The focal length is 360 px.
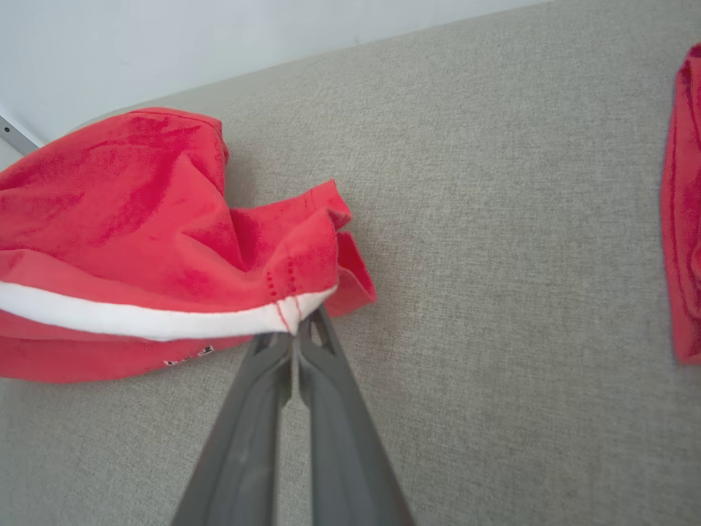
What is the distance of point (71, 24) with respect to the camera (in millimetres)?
536

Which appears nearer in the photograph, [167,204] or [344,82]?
[167,204]

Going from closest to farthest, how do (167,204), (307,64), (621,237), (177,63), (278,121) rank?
(621,237) → (167,204) → (278,121) → (307,64) → (177,63)

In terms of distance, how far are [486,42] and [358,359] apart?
0.230 metres

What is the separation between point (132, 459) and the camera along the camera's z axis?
0.170m

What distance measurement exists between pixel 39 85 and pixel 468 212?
0.953 m

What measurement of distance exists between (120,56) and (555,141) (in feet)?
2.330

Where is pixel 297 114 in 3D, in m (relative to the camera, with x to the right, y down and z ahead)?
(-0.040, -0.112, 0.265)

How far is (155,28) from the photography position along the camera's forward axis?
51.4cm

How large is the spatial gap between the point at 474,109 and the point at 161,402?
23.4 centimetres

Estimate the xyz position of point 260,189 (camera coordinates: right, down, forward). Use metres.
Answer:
(-0.059, -0.048, 0.228)

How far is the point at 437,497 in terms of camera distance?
0.126 m

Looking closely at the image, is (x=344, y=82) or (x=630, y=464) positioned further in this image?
(x=344, y=82)

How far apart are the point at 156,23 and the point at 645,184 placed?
2.111 ft

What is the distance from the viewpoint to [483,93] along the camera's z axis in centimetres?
21.4

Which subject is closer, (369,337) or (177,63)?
(369,337)

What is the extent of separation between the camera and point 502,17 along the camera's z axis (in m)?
0.263

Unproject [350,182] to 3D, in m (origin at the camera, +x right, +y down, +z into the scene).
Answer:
(0.000, -0.046, 0.205)

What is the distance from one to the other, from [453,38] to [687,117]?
0.533 ft

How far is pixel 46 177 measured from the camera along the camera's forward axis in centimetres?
20.1

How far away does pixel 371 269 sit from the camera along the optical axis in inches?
6.76

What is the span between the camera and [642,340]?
12.9 centimetres

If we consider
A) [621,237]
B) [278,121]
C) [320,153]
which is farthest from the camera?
[278,121]
